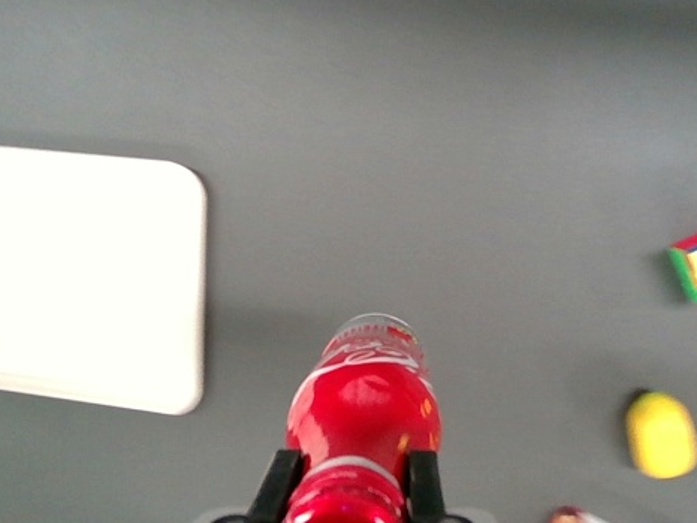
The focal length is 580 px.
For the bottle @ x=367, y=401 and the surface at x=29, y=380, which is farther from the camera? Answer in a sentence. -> The surface at x=29, y=380 lies farther out.
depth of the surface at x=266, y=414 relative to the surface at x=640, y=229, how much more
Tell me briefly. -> Close to 96 mm.
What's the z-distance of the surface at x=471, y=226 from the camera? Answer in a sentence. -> I'd estimate 542 mm.
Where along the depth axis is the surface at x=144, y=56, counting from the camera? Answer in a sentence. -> The depth is 578 mm.
